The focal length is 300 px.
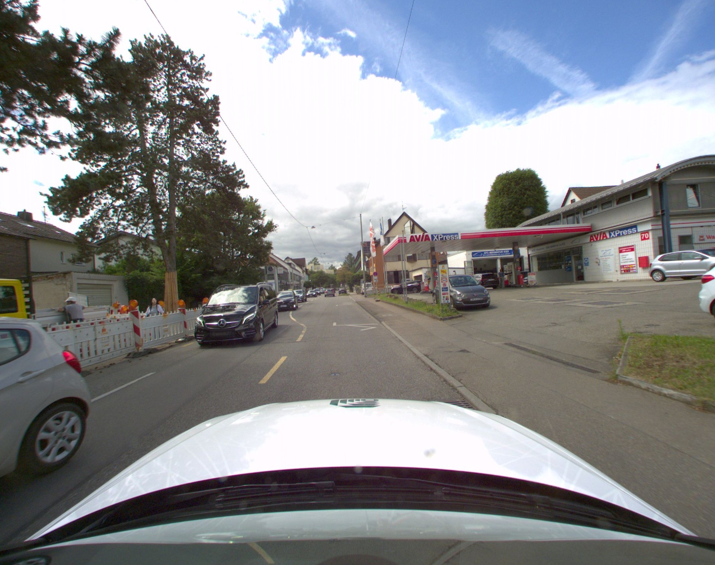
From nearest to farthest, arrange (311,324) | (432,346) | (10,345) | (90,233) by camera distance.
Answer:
(10,345) < (432,346) < (311,324) < (90,233)

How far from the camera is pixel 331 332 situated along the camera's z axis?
1041 centimetres

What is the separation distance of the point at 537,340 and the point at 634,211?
768 inches

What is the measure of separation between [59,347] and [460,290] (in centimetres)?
1228

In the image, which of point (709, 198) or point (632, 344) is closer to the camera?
point (632, 344)

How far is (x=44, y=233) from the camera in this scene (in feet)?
91.3

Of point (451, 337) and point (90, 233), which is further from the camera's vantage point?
point (90, 233)

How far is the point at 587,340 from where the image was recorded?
20.8 feet

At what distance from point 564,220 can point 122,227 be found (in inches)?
1315

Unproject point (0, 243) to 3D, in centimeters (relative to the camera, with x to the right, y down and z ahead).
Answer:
(-2722, -291, 2195)

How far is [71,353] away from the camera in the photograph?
114 inches

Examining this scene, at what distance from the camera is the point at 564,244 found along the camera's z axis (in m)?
25.5

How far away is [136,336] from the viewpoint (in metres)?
8.24

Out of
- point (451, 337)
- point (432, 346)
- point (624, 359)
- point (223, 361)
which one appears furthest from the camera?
point (451, 337)

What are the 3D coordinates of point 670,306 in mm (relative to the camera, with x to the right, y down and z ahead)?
(8592, 653, 8441)

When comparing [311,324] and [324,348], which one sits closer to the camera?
[324,348]

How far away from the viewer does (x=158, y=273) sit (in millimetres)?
26843

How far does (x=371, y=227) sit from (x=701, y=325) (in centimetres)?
3409

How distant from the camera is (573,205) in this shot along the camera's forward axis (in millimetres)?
24061

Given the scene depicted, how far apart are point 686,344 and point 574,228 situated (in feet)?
71.2

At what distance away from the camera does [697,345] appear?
14.8 ft

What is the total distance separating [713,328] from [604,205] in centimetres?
2041

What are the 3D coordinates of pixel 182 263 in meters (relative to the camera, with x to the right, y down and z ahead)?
(-16.91, -1.83, 28.15)
